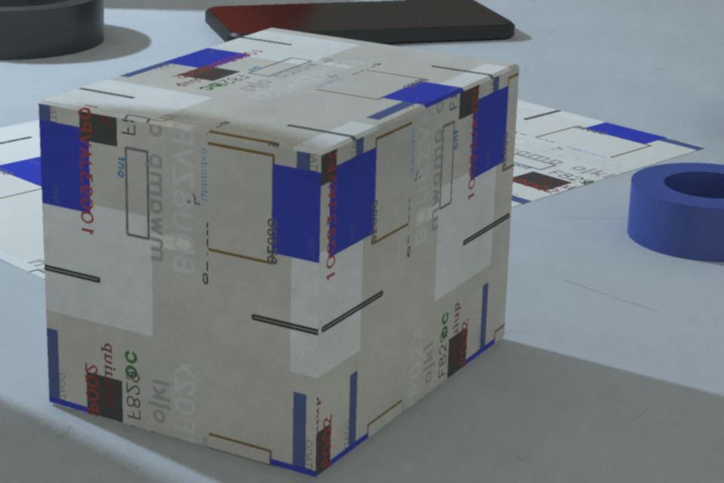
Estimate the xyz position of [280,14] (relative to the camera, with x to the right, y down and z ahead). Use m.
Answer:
(-0.043, -0.120, 0.917)

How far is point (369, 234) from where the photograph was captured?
0.427 m

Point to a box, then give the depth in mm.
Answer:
(276, 239), 411 mm

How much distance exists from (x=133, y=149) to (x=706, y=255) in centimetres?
23.7

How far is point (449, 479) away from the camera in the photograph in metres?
0.427

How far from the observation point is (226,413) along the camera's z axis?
43.3 centimetres

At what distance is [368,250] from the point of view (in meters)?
0.428

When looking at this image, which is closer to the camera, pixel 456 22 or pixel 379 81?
pixel 379 81

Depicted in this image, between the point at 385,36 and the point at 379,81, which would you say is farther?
the point at 385,36

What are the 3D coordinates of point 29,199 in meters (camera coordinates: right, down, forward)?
(-0.121, -0.015, 0.631)

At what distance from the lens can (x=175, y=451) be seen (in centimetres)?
43.8

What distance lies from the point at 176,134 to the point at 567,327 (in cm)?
16.1

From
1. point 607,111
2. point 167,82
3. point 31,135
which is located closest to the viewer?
point 167,82

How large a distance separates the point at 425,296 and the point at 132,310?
7.9 centimetres

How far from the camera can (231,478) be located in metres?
0.425

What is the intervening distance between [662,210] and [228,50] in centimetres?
17.4

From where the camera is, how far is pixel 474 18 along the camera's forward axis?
3.020ft

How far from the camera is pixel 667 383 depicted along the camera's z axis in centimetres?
48.8
